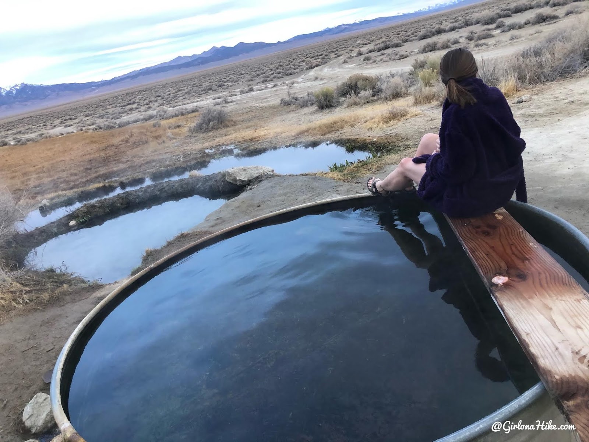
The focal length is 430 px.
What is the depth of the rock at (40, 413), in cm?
298.4
